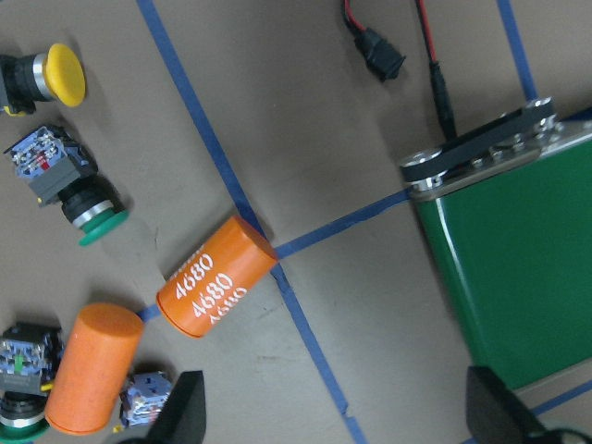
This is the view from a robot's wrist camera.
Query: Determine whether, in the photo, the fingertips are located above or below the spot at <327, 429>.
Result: The fingertips appear above the spot at <327, 429> in the photo.
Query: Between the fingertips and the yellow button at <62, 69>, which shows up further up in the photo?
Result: In the photo, the yellow button at <62, 69> appears further up.
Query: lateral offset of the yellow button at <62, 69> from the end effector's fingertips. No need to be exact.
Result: It's 16 cm to the left.
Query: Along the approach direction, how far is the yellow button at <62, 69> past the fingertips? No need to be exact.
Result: 12 cm forward.
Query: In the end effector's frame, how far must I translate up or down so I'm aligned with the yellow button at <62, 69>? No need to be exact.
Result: You'd move 14 cm up.
